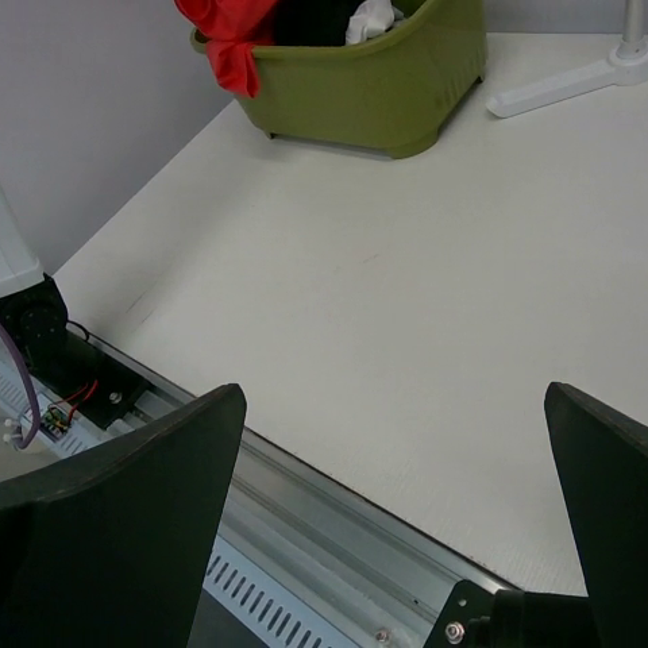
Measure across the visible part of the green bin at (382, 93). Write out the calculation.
Real size ~ 30.0 cm
Edge pixels: (261, 78), (481, 78)
Apparent size = 481 - 261 = 220 px
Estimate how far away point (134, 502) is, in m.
0.089
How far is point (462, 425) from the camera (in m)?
0.462
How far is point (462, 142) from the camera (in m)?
0.690
